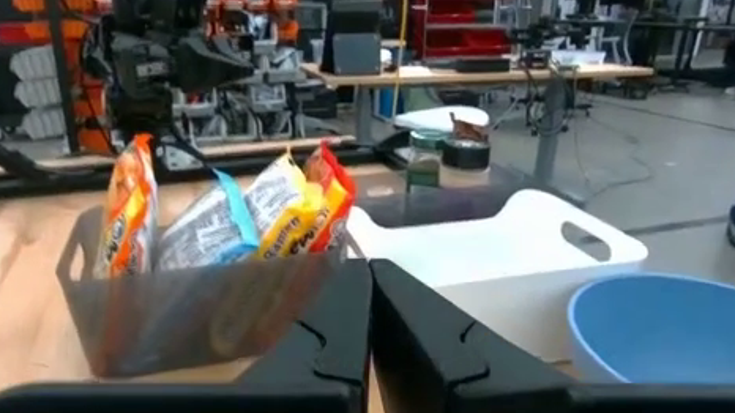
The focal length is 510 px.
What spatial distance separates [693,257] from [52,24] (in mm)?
2958

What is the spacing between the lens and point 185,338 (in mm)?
360

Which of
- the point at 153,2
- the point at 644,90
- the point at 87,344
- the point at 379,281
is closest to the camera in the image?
the point at 379,281

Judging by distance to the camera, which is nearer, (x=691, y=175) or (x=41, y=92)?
(x=41, y=92)

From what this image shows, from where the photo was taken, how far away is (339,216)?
1.195 feet

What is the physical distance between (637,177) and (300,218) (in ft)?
10.493

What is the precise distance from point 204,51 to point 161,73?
2.12 inches

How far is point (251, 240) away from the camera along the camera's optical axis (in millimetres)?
344

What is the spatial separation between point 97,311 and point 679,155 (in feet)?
12.646

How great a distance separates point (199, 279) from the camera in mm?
343

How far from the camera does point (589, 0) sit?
448.1cm

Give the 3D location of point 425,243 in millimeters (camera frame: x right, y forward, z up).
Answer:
(49, 462, -33)

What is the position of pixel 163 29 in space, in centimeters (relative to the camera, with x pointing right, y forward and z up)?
(-21.9, 52.0, 19.0)

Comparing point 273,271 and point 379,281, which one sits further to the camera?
point 273,271

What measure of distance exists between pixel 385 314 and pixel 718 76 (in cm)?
616.6

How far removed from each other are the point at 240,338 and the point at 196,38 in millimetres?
331

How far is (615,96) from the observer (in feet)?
15.928

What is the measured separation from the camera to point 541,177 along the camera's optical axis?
3.057 metres

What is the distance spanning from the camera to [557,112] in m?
2.993

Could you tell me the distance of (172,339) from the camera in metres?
0.357

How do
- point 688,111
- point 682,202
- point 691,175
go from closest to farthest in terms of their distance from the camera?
point 682,202
point 691,175
point 688,111

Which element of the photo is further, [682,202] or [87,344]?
[682,202]

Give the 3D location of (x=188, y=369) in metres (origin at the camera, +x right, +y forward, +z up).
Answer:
(-0.135, 0.375, -0.123)
